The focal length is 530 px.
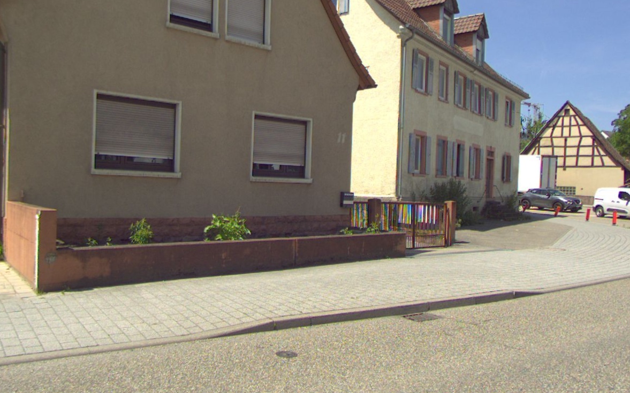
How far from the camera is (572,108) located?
48926mm

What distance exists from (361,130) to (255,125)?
9678mm

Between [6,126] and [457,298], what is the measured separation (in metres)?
7.37

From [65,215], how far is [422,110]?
16442 millimetres

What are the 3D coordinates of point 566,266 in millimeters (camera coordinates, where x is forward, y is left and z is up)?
(11661, -5128, -1397)

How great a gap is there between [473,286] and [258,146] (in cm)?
550

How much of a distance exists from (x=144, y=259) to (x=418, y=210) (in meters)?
12.6

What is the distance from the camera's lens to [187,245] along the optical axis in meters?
7.87

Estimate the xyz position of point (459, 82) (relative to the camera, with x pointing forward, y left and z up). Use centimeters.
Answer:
(2619, -679, 524)

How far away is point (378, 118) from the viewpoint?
2037 cm

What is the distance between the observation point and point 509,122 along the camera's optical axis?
33275 mm

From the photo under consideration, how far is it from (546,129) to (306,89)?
141 feet

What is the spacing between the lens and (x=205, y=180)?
1060cm

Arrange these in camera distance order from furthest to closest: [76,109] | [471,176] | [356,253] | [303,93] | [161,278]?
[471,176]
[303,93]
[356,253]
[76,109]
[161,278]

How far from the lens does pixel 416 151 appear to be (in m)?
22.3

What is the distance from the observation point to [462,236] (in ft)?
57.8

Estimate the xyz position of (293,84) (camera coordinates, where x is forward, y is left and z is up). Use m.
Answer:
(12.13, 0.51, 2.47)

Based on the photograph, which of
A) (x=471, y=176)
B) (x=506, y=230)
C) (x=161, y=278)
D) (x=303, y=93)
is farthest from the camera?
(x=471, y=176)

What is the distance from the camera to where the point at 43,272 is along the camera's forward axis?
6.29m

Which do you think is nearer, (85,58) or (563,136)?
(85,58)

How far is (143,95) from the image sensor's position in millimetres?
9704

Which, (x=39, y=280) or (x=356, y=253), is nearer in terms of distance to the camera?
(x=39, y=280)

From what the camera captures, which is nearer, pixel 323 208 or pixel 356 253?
pixel 356 253
